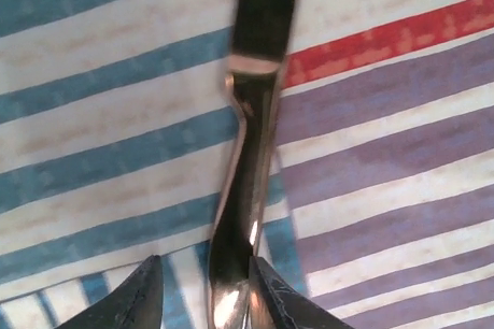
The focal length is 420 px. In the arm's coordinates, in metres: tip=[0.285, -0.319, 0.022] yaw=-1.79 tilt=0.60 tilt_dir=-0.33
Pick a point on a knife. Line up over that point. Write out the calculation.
Knife: pixel (262, 29)
Going straight down, the gripper lands at: (203, 262)
Gap right in the image ≈ 0.019 m
Gap up in the image ≈ 0.079 m
Image right, in the arm's axes = (cos(yaw), sin(yaw)) = (cos(-1.79), sin(-1.79)) = (-0.217, -0.976)
Image up, in the arm's axes = (-sin(yaw), cos(yaw)) = (0.976, -0.217)
Move = gap right * image right + gap up * image up = 0.019 * (-0.217, -0.976) + 0.079 * (0.976, -0.217) = (0.073, -0.036) m
New position = tip + move = (0.285, -0.319) + (0.073, -0.036) = (0.358, -0.355) m
Distance to move = sqrt(0.073^2 + (-0.036)^2) = 0.081 m
Already lined up (within 0.02 m)? 0.081 >= 0.02, so no
